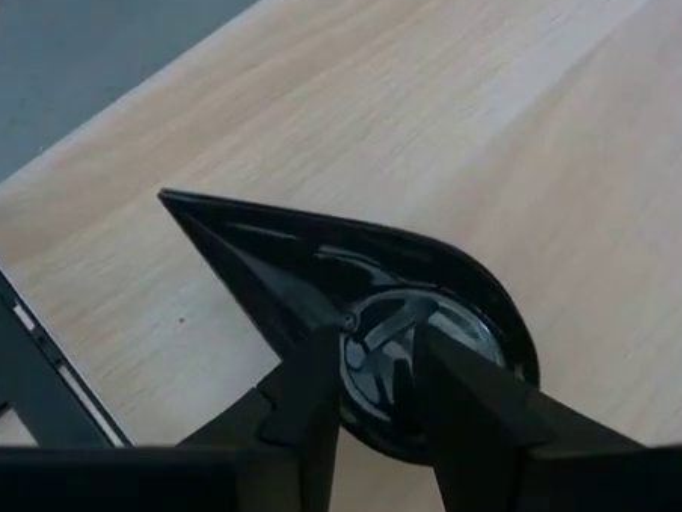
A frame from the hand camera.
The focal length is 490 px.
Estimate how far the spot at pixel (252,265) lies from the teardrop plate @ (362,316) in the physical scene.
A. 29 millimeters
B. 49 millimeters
A

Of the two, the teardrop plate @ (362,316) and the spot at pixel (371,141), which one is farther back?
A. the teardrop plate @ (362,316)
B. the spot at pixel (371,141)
B

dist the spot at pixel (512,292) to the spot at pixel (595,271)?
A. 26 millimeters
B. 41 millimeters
A

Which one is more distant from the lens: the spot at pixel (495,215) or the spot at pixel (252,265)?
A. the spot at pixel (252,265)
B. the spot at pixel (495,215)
B

